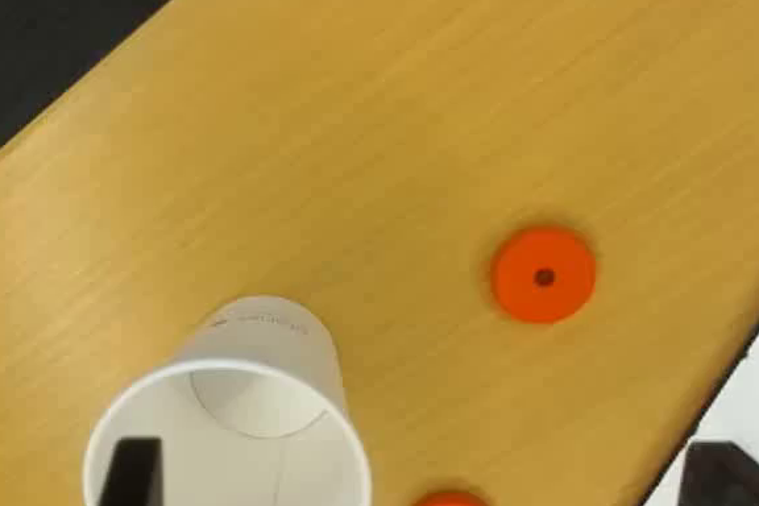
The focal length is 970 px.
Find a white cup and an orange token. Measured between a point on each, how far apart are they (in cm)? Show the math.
White cup: pixel (240, 405), depth ≈ 40.0 cm
Orange token: pixel (544, 260), depth ≈ 35.5 cm
Gap across the image ≈ 12.5 cm
Depth gap = 40.0 - 35.5 = 4.5 cm
Distance = √(gap across the image² + depth gap²) = √(12.5² + 4.5²) = 13.3 cm
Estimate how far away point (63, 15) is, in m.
1.353
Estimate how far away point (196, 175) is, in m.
0.373
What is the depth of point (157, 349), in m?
0.400
